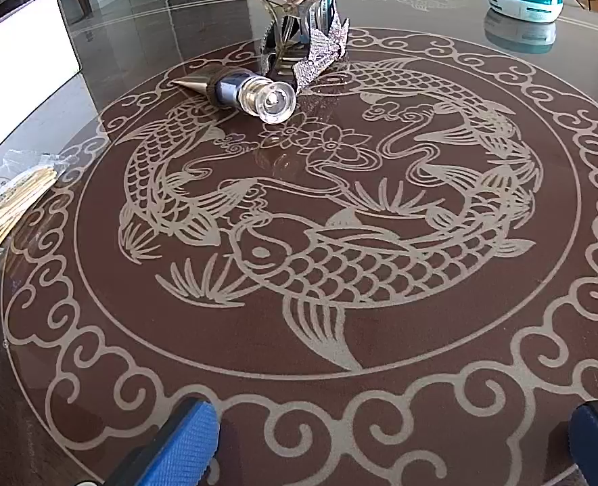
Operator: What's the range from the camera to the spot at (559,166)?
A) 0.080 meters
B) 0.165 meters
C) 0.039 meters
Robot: B) 0.165 meters
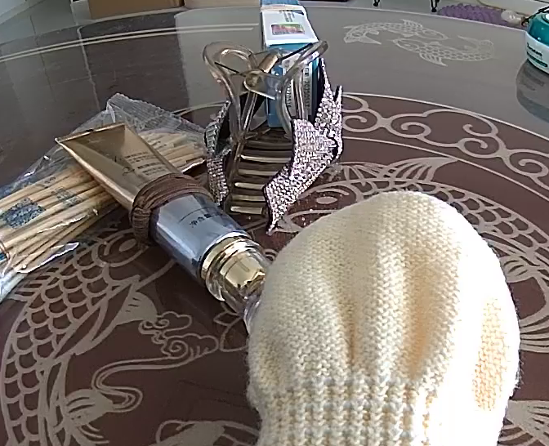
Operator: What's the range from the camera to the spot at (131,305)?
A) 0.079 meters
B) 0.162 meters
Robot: B) 0.162 meters
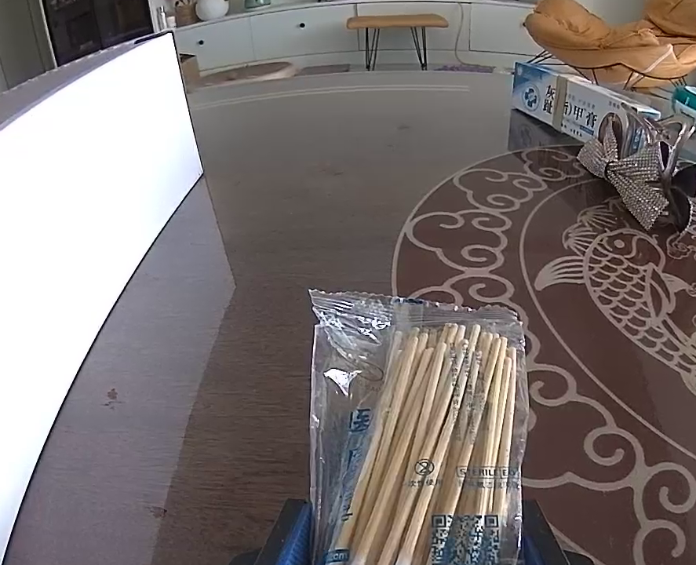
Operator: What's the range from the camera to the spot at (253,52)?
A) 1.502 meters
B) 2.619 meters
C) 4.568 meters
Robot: B) 2.619 meters
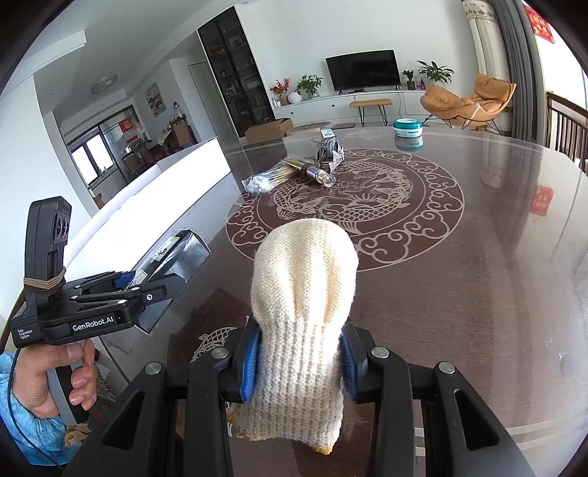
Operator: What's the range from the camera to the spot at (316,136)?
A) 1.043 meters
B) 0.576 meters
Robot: B) 0.576 meters
